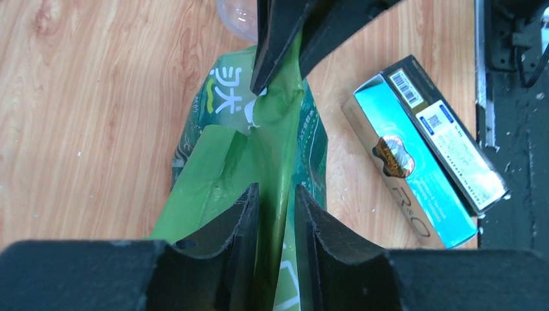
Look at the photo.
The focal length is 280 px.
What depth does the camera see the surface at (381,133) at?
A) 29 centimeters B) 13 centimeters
A

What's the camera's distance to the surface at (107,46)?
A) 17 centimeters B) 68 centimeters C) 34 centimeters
C

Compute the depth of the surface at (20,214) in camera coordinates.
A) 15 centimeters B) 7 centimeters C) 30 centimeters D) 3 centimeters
C

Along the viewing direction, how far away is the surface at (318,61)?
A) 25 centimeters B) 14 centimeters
B

